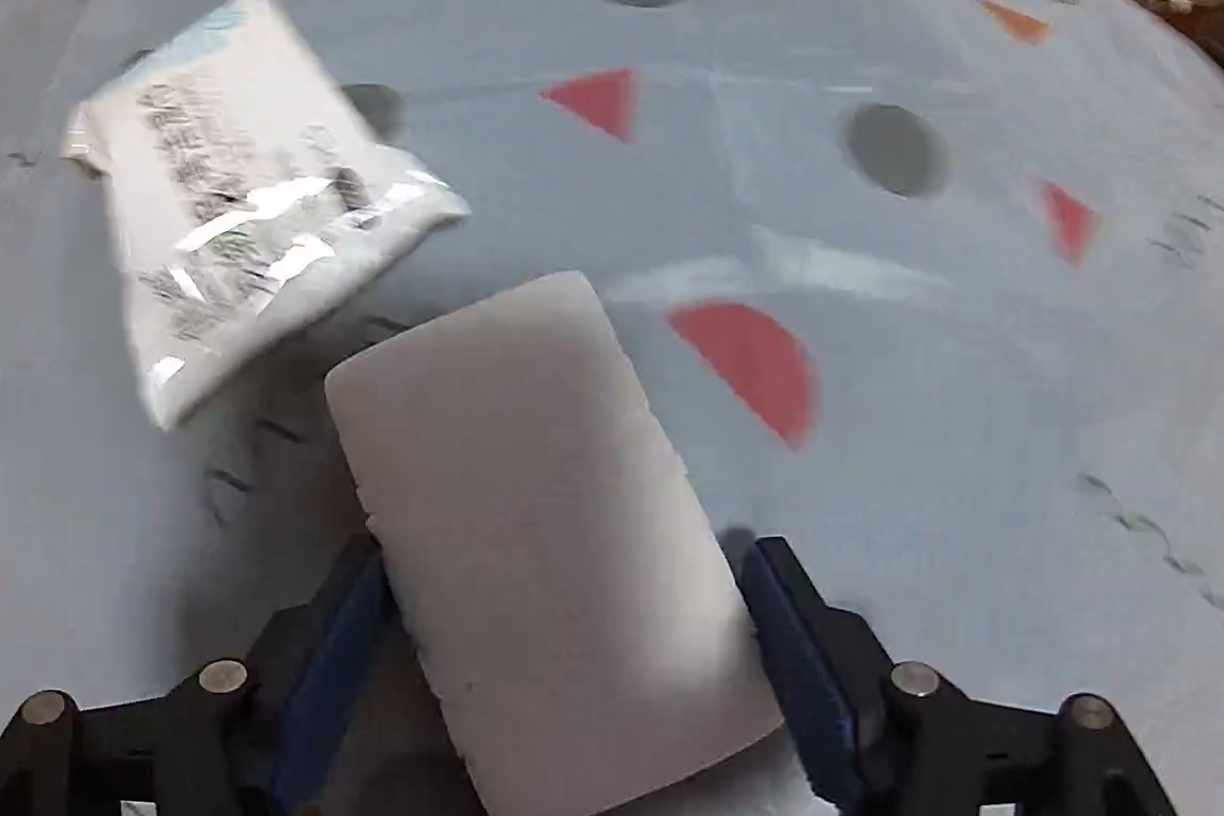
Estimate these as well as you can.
Does the white sponge block at 554,560 measure over 3 cm across? Write 1 for yes and 0 for no.
1

In the picture, would the white sponge block at 554,560 be moved right or left to get to the white printed sachet at 257,203?
Left

For moving the white sponge block at 554,560 to the white printed sachet at 257,203, state the direction in the image: up or down.
Up

